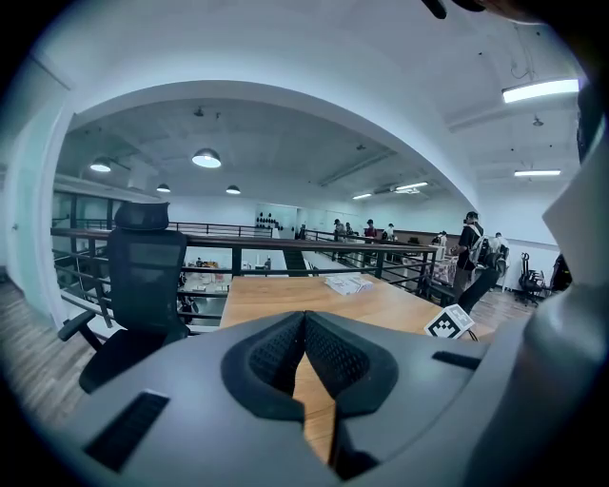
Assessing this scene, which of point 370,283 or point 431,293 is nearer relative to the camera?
point 370,283

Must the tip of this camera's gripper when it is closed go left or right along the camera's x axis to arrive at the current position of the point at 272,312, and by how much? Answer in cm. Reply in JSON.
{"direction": "left", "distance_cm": 13.5}

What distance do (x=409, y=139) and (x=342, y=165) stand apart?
433.8 centimetres

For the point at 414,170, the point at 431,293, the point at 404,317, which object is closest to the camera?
the point at 404,317

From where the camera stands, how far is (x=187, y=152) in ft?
13.693

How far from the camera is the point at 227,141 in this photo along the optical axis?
3.932 meters

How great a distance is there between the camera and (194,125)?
284.0cm

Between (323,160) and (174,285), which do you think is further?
(323,160)

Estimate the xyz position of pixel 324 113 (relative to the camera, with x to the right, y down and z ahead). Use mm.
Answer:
(206, -1353, 1216)

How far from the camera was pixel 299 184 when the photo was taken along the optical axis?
720.3cm

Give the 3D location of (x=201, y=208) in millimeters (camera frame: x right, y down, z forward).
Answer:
(-4969, -1589, 5995)

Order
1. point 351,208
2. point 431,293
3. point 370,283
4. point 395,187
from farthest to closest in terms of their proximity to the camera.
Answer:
point 351,208 → point 395,187 → point 431,293 → point 370,283

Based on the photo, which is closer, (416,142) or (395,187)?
(416,142)

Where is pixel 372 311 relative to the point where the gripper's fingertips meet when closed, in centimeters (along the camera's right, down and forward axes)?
(30.1, 26.5, 47.1)

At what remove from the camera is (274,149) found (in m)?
4.734

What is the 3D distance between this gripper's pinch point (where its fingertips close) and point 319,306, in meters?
0.555

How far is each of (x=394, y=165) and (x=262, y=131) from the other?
462.8 centimetres

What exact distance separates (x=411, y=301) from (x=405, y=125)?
2251 mm

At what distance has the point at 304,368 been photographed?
30.5 cm

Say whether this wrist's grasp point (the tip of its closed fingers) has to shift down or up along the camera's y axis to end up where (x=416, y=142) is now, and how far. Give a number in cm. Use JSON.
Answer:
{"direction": "up", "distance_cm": 147.8}

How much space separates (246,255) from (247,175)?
3.849 meters

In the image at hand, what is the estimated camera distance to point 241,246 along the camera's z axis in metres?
0.928

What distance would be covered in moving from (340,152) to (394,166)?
210.7cm

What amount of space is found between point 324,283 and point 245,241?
59.5cm

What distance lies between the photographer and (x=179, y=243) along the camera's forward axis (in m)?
0.667

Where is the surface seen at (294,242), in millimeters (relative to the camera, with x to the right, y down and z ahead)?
(-72, 3, 1043)

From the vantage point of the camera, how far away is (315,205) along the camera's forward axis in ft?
25.013
